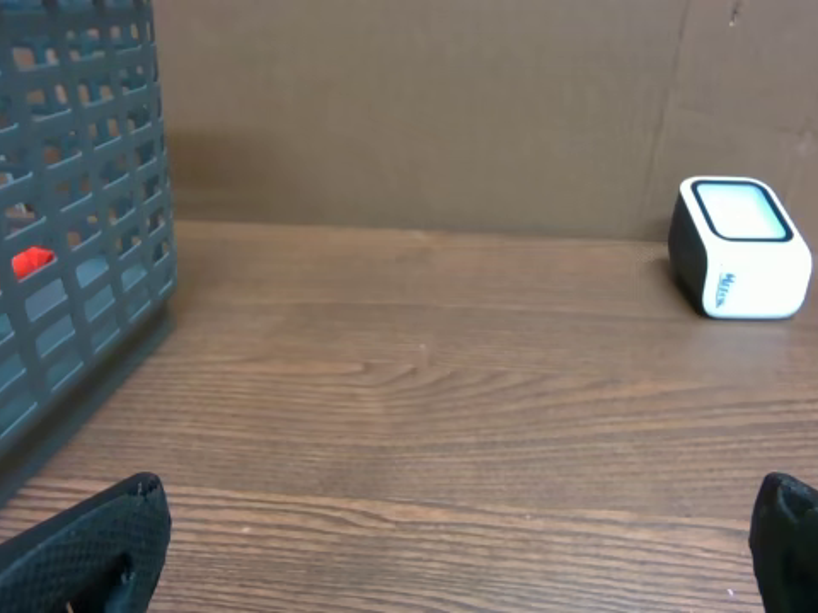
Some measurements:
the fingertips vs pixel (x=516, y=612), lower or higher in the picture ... higher
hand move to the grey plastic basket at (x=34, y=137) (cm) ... left: 20, up: 3, forward: 20
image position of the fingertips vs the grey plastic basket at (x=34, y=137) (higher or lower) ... lower
